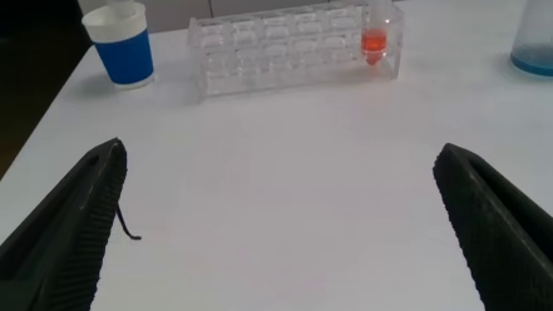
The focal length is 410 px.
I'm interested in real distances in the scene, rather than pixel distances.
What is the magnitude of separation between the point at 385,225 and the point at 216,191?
0.145m

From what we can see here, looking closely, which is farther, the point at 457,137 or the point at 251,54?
the point at 251,54

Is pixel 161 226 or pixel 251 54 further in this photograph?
pixel 251 54

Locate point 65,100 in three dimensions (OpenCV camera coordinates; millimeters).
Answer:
(-276, -72, 510)

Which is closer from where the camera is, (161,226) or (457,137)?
(161,226)

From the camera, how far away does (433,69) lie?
0.493 m

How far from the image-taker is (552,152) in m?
0.370

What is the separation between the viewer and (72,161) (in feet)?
1.344

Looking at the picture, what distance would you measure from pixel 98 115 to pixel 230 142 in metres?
0.182

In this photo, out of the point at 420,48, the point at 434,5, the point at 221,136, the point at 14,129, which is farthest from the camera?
the point at 14,129

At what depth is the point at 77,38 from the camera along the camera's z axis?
9.348 ft

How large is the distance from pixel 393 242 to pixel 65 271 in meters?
0.265

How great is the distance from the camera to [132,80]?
51.4 centimetres

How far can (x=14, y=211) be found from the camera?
0.357 metres

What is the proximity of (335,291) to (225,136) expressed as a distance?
208 mm

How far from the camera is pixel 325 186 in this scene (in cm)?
35.6

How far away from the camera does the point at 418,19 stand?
1.999 feet

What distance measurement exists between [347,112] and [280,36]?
0.377 ft

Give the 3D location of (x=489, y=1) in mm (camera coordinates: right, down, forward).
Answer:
(315, -228, 636)

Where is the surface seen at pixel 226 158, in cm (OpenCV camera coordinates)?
(-5.0, 0.3, 39.5)

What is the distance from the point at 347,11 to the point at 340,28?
38mm

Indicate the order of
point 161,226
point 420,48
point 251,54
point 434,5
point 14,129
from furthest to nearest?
point 14,129
point 434,5
point 420,48
point 251,54
point 161,226

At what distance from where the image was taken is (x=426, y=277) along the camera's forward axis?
0.921 feet
